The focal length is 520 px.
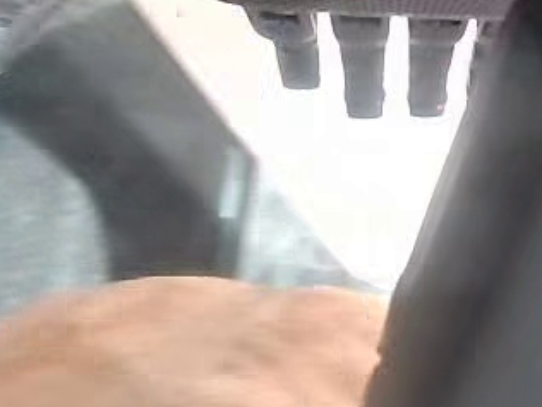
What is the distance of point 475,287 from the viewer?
0.07 metres

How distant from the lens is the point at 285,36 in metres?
0.15

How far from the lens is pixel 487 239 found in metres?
0.07

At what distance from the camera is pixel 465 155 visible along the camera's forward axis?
2.86 inches

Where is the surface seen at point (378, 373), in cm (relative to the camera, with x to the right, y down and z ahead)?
(2.2, 3.5, 10.9)

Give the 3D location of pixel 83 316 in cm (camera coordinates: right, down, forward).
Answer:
(-9.1, 5.6, 30.2)

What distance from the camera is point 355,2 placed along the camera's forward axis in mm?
85

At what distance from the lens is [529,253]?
0.07 m

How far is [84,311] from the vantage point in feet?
1.00

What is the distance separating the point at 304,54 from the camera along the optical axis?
6.35 inches

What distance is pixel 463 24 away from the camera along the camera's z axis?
0.11m
